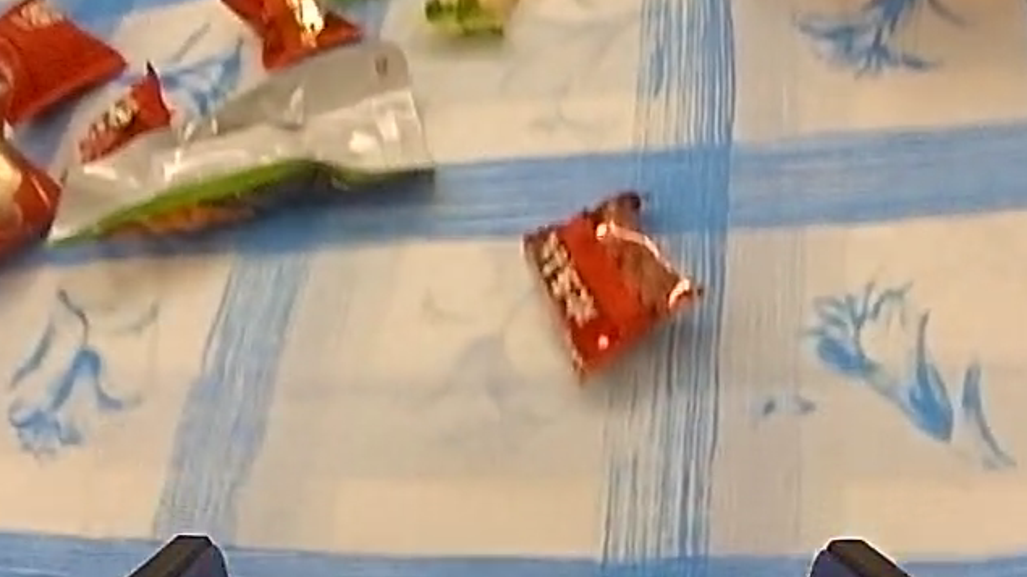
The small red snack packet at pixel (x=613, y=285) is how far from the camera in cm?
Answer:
27.5cm
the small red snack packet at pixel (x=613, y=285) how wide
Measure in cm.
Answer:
2.8cm
